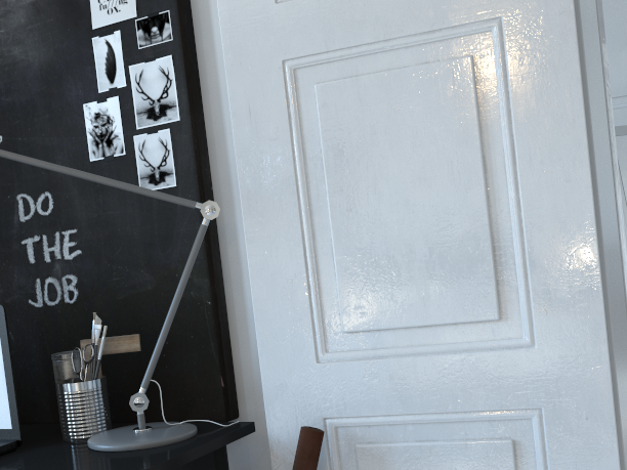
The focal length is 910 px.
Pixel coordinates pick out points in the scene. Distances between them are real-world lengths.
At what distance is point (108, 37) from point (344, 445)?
1087 millimetres

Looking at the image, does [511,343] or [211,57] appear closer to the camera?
[511,343]

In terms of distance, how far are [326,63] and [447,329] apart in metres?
0.57

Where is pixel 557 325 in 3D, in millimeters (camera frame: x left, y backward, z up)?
(-443, -1689, -166)

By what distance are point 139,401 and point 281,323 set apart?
0.34 m

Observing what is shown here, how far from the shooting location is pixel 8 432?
6.18ft

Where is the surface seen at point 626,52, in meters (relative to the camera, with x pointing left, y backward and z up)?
(-1.46, -4.48, 0.85)

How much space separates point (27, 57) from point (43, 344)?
2.36 feet

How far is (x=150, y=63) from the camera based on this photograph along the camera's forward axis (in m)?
2.08

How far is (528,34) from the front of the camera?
1696 millimetres

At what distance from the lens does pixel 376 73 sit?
5.82 ft

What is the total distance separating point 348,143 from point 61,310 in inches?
35.3

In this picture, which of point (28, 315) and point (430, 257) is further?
point (28, 315)

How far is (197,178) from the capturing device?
6.70 feet

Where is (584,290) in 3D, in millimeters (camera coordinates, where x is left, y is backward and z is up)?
(-485, -1675, -101)

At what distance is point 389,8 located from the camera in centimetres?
177

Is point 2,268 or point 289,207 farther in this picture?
point 2,268

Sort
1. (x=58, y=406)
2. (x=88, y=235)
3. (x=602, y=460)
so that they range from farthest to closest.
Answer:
1. (x=88, y=235)
2. (x=58, y=406)
3. (x=602, y=460)

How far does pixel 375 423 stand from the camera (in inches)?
70.5

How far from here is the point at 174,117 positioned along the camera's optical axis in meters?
2.06

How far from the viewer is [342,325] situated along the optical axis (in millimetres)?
1802

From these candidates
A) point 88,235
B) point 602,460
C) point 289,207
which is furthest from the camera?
point 88,235

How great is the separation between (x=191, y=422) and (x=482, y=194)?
857mm
